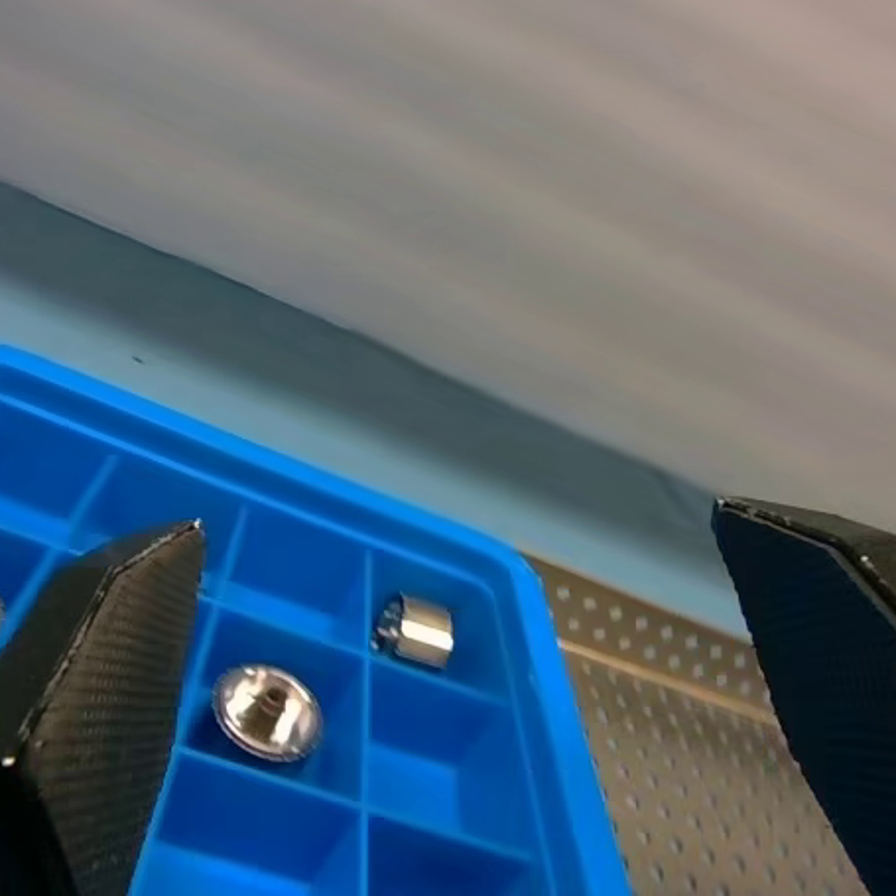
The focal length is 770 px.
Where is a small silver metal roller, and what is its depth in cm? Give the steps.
Position in the image: (412, 629)
Endpoints: (378, 617), (454, 643)
Span in pixels = √((454 - 378)² + (643 - 617)²) = 80 px
True span ≈ 3.0 cm
Depth = focal length × true span / span in pixels = 770 × 3.0 / 80 = 28.9 cm
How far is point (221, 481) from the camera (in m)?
0.284
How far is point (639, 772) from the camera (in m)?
0.339
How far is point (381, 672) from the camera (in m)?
0.249
